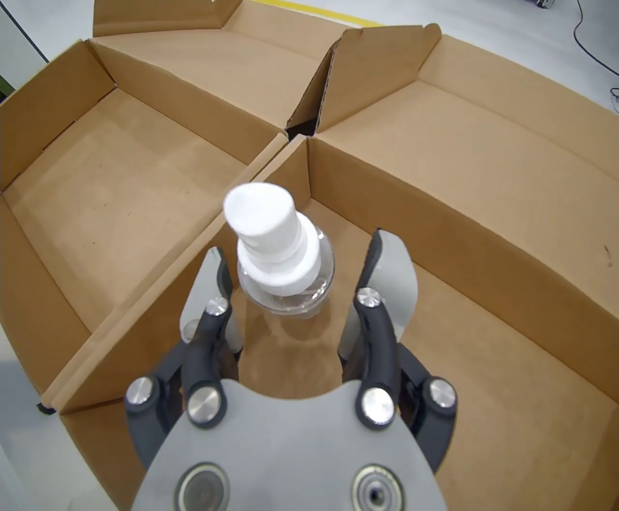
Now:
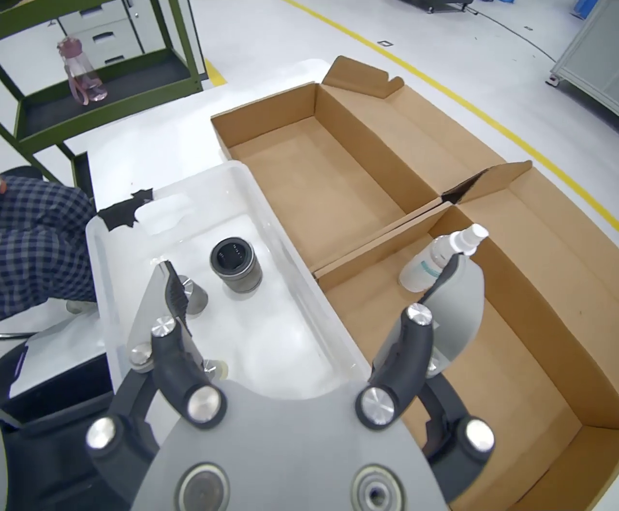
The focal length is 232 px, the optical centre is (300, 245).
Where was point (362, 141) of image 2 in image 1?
[166, 93]
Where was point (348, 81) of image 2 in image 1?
[142, 20]
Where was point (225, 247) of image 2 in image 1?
out of view
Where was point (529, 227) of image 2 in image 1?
[466, 126]
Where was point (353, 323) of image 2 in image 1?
hidden
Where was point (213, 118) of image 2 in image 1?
out of view
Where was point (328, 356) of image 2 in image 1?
hidden
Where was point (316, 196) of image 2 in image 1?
[127, 207]
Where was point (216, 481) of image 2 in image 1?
on the gripper
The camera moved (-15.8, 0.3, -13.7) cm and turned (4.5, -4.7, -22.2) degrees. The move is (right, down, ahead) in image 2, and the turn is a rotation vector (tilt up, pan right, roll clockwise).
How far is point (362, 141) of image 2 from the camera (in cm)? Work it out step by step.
In image 1: (166, 93)
Lens distortion: too large to triangulate
Depth ≈ 38.7 cm
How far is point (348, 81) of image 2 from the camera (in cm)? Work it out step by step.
In image 1: (142, 20)
Lens distortion: too large to triangulate
Depth ≈ 44.7 cm
